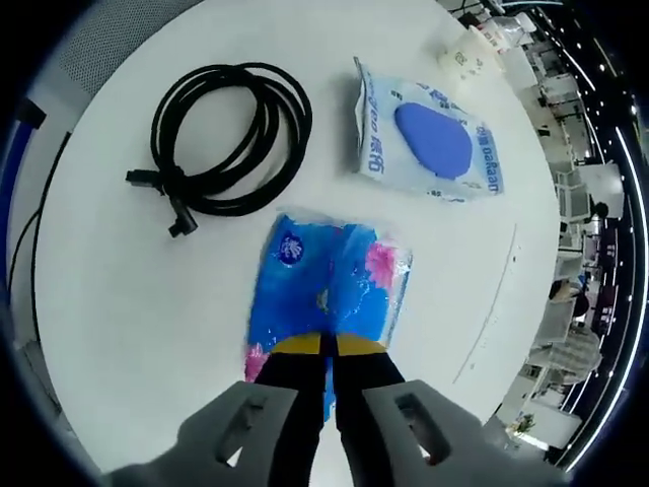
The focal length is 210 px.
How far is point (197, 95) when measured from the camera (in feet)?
0.351

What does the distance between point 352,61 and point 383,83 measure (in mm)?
39

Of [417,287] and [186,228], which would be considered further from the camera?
[417,287]

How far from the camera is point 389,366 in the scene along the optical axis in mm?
73

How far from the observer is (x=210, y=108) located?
0.385 ft

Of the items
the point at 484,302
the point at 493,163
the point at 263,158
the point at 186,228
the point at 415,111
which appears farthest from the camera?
the point at 484,302

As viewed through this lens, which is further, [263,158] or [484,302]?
[484,302]

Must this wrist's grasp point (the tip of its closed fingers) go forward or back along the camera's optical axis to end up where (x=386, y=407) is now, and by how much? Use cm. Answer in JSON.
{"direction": "back", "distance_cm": 7.9}

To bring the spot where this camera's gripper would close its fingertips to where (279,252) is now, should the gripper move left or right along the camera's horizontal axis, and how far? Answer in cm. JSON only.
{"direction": "left", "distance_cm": 4.3}

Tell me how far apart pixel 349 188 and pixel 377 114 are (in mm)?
70

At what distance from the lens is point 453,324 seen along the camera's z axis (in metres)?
0.215

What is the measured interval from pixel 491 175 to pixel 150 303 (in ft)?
1.206

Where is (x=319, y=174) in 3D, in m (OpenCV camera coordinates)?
(-0.006, -0.048, 0.150)

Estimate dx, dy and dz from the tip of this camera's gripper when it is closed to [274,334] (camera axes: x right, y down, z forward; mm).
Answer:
(-48, 8, 4)

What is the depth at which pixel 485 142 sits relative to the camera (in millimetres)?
201

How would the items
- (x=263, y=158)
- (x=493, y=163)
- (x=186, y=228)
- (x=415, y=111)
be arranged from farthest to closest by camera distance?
1. (x=493, y=163)
2. (x=415, y=111)
3. (x=263, y=158)
4. (x=186, y=228)

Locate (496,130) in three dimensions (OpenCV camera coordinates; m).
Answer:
(0.289, -0.190, 0.248)

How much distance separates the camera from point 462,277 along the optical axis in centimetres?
21.4

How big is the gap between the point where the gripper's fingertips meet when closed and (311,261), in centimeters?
4.8

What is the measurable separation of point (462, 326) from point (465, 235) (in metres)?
0.119

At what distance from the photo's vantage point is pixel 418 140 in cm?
16.7

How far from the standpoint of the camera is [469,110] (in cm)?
21.7

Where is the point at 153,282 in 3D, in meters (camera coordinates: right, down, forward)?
(-0.123, 0.030, 0.111)

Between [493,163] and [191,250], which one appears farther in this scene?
[493,163]

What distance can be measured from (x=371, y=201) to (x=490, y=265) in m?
0.218

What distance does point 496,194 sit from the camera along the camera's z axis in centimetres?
20.4

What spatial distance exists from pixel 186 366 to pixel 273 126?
0.191 metres
